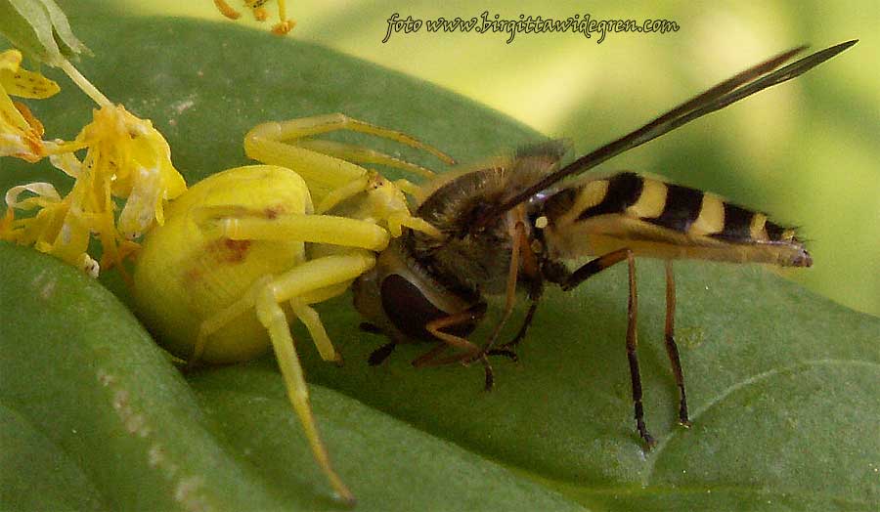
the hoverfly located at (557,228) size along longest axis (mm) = 14
